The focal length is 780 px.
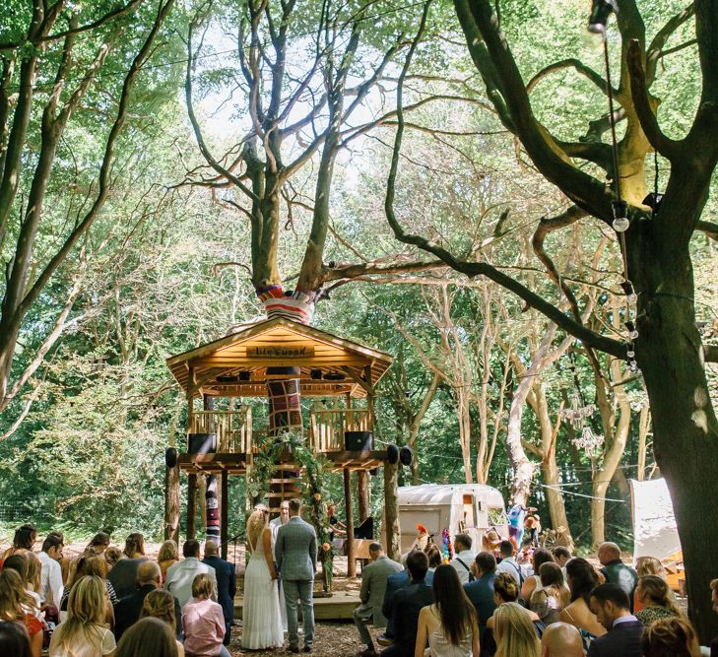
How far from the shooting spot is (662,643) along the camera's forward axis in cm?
325

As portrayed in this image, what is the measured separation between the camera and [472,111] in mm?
24797

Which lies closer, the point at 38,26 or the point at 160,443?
the point at 38,26

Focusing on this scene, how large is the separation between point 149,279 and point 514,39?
16384 mm

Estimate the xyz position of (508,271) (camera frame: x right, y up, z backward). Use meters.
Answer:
(4.72, 1.80, -24.48)

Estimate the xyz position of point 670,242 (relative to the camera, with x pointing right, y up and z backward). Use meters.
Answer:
(2.60, 0.72, -6.48)

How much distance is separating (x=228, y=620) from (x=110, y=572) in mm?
2041

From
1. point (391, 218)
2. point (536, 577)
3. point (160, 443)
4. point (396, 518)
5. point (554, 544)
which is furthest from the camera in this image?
point (160, 443)

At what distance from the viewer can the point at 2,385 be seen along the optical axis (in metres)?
9.94

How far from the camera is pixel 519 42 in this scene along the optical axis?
61.9ft

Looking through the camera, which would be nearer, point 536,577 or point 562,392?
point 536,577

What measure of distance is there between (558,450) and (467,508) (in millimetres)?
16402

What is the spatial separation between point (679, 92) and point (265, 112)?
1013cm

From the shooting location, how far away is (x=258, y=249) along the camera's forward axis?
60.3ft

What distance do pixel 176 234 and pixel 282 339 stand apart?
12612 mm

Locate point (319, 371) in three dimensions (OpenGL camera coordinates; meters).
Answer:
(-0.98, -1.08, -19.33)

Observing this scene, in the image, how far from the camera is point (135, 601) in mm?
5547

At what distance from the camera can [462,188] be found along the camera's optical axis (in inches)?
904

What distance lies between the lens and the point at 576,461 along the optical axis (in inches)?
1364

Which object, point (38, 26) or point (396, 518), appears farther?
point (396, 518)

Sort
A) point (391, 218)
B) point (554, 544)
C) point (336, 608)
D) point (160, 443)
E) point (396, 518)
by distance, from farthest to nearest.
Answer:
1. point (160, 443)
2. point (554, 544)
3. point (396, 518)
4. point (336, 608)
5. point (391, 218)

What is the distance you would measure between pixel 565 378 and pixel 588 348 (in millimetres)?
22692

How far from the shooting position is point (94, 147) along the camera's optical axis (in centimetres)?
2412
